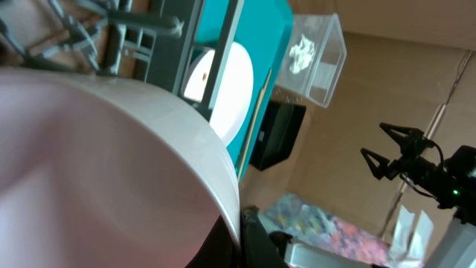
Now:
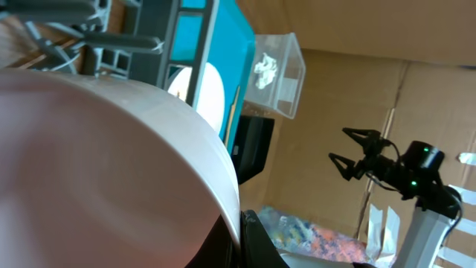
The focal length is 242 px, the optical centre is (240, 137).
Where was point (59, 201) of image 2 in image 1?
[63, 183]
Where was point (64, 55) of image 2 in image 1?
[86, 35]
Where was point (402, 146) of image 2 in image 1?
[448, 149]
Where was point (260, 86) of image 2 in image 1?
[294, 71]
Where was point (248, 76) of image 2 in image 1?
[281, 59]
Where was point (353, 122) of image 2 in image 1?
[394, 117]
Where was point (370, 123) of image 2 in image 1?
[413, 119]
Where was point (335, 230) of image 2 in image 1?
[359, 226]
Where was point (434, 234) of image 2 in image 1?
[471, 250]
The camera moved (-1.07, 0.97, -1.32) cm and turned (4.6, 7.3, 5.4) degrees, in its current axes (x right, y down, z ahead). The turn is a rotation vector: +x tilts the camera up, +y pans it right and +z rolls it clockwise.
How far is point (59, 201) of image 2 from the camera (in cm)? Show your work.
Match in image 1: (63, 183)
Lens distortion: small
Without the rotation = (63, 183) rotated by (-4.6, -7.3, -5.4) degrees = (13, 230)
Shift in x = 13 − 59 = -46 px
Pixels from centre = 13 − 240 = -227 px
Depth = (focal length × move right − pixels from centre × move ahead) / shift = (242 × (-1.07) − (-227) × (-1.32)) / (-46) = (-258.94 − 299.64) / (-46) = -558.58 / (-46) = 12.1 cm
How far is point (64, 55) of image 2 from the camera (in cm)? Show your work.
Match in image 1: (86, 35)
Lens distortion: small
Without the rotation = (86, 35) rotated by (-4.6, -7.3, -5.4) degrees = (35, 66)
Shift in x = 35 − 64 = -29 px
Pixels from centre = 35 − 240 = -205 px
Depth = (focal length × move right − pixels from centre × move ahead) / shift = (242 × (-1.07) − (-205) × (-1.32)) / (-29) = (-258.94 − 270.6) / (-29) = -529.54 / (-29) = 18.3 cm
